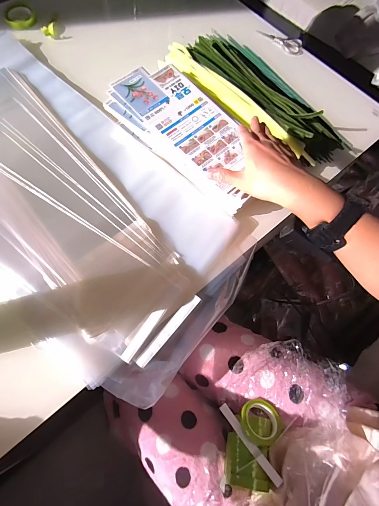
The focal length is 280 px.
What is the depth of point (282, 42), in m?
0.62
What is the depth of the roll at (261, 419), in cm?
41.7
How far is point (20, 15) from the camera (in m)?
0.58
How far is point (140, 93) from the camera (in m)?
0.47
